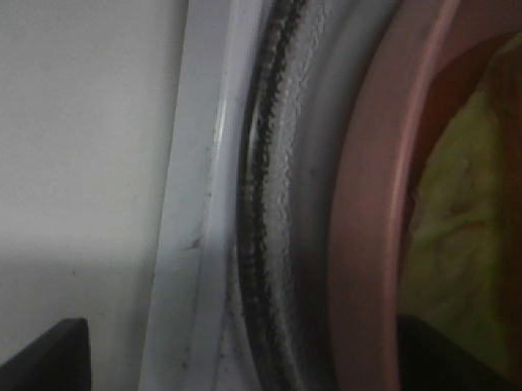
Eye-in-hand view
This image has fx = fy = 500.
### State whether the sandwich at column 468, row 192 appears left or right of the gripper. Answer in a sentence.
In the photo, the sandwich at column 468, row 192 is found to the right of the gripper.

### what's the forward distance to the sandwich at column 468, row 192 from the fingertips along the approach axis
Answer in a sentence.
Along the tool axis, the sandwich at column 468, row 192 sits beyond the tool tip by 2.5 cm.

